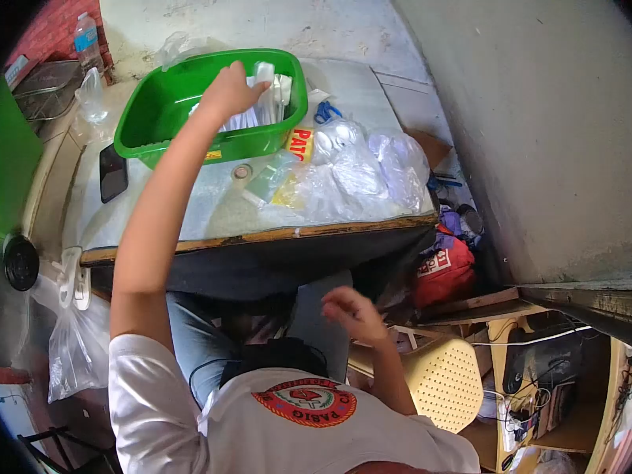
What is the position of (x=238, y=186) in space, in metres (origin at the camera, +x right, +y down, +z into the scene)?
(-0.151, -0.099, 0.447)

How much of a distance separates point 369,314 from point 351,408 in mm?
160

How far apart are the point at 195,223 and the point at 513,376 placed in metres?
1.09

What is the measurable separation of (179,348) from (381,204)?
61.7 cm

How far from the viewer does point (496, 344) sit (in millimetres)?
628

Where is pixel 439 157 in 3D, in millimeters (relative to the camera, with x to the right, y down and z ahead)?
(654, -431, 1131)

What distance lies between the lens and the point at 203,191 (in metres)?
0.44

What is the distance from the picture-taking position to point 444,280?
1.03 m

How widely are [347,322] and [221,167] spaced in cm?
39.1

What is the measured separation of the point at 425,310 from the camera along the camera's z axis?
3.886ft

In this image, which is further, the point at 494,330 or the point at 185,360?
the point at 494,330

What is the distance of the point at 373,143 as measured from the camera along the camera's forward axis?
49.6cm

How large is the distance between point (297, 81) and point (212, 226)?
330 millimetres

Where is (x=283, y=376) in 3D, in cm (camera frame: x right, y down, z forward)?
(-6.0, 24.0, 36.7)

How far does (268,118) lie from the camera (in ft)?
1.38

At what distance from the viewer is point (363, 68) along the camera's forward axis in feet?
2.13

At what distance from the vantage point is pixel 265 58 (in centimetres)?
44.6

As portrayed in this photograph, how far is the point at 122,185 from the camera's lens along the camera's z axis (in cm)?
39.7

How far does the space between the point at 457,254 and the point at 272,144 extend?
106.2 cm
